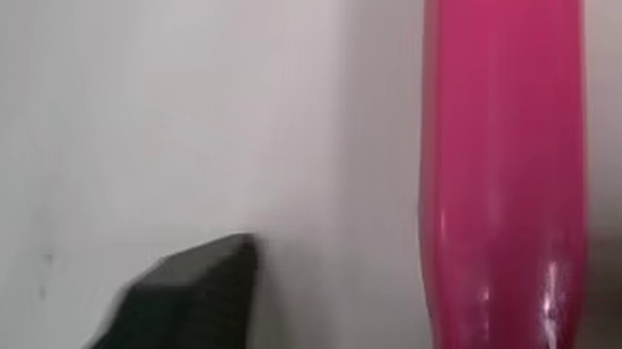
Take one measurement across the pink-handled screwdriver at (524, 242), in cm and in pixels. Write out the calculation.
Actual size ≈ 2.0 cm
Edges: (420, 242), (587, 242)
Apparent size = 587 - 420 = 167 px
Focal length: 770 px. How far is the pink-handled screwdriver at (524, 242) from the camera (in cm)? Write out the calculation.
Depth = focal length * actual size / apparent size = 770 * 2.0 / 167 = 9.2 cm
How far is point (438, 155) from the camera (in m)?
0.09
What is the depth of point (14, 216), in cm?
10.1
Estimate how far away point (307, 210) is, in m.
0.10
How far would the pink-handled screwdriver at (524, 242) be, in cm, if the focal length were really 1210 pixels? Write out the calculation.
Depth = focal length * actual size / apparent size = 1210 * 2.0 / 167 = 14.5 cm
